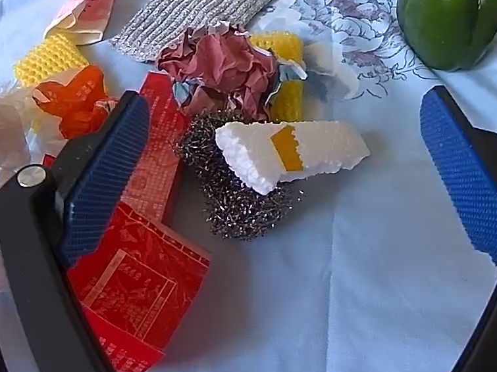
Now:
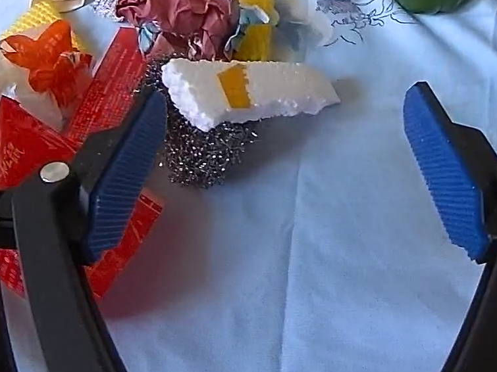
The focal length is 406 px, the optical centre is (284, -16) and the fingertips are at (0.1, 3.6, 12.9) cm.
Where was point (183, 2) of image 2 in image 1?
[229, 60]
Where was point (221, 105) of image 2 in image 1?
[277, 169]
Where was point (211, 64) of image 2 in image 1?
[263, 126]
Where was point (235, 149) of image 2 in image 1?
[284, 207]
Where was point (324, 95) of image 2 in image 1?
[360, 152]
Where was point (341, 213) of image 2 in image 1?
[373, 259]
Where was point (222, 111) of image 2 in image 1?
[278, 174]
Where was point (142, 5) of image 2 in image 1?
[187, 61]
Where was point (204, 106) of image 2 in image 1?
[263, 170]
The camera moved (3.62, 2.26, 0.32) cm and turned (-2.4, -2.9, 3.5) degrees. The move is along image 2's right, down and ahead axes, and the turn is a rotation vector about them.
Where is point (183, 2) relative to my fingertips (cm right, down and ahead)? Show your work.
Match in image 1: (229, 60)
Lens distortion: small
Without the rotation = (229, 60) rotated by (2.4, 2.9, -3.5) degrees = (254, 45)
Shift in x = 254 − 183 = 71 px
Pixels from centre = 254 − 284 = -30 px
Depth = (focal length × move right − pixels from centre × move ahead) ÷ shift = (406 × 3.62 − (-30) × 0.32) ÷ 71 = (1469.72 − (-9.6)) ÷ 71 = 1479.32 ÷ 71 = 20.8 cm
Right of the camera = (x − centre x) × depth ÷ focal length = (183 − 284) × 20.8 ÷ 406 = -5.2 cm
Down from the camera = (y − centre y) × depth ÷ focal length = (2 − (-16)) × 20.8 ÷ 406 = 0.9 cm
From the fingertips = (right, down, depth) − fingertips = (-5.2, 0.9, 20.8) − (0.1, 3.6, 12.9) = (-5.3, -2.7, 7.9) cm
Between the fingers? no
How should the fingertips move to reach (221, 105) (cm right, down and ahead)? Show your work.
Match in image 1: (277, 169)
Lens distortion: noticeable, but triangulation still works here
Without the rotation = (277, 169) rotated by (2.4, 2.9, -3.5) degrees = (308, 148)
Shift in x = 308 − 221 = 87 px
Pixels from centre = 308 − 284 = 24 px
Depth = (focal length × move right − pixels from centre × move ahead) ÷ shift = (406 × 3.62 − 24 × 0.32) ÷ 87 = (1469.72 − 7.68) ÷ 87 = 1462.04 ÷ 87 = 16.8 cm
Right of the camera ≈ -2.7 cm
Down from the camera ≈ 5.2 cm
From the fingertips = (right, down, depth) − fingertips = (-2.7, 5.2, 16.8) − (0.1, 3.6, 12.9) = (-2.8, 1.6, 3.9) cm
Between the fingers? no
